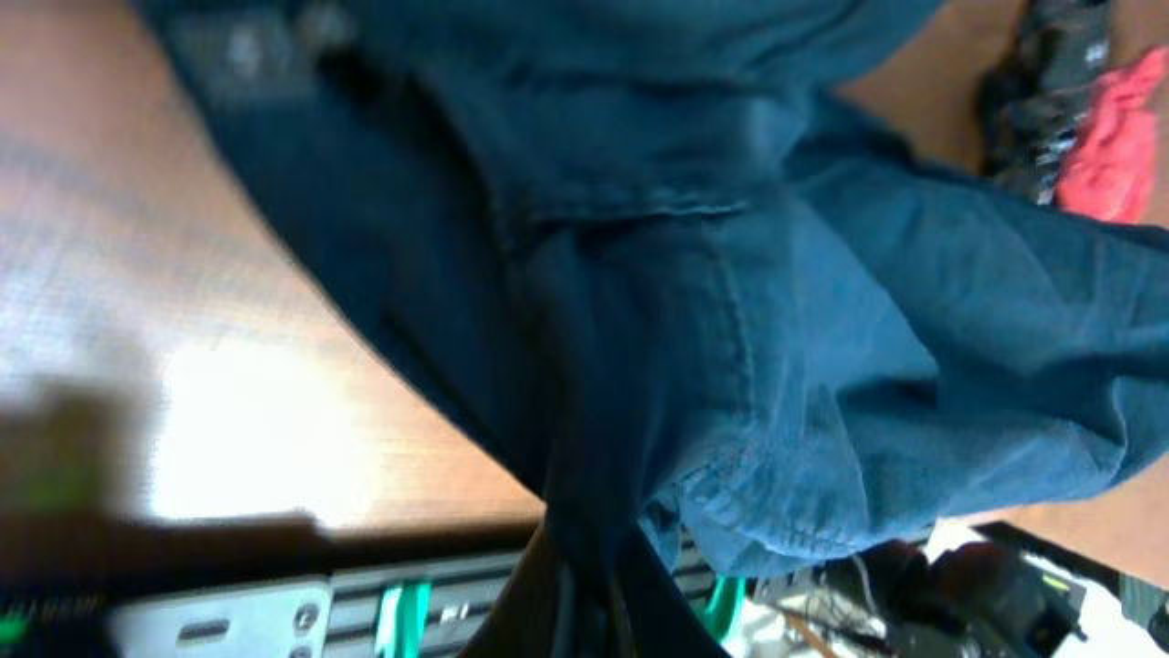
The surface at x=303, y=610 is 23 mm above the table.
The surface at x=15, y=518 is 0 mm above the table.
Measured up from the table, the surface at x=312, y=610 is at 22 mm.
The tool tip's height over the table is 188 mm.
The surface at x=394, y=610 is 17 mm above the table.
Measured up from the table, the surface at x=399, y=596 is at 16 mm.
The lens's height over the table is 256 mm.
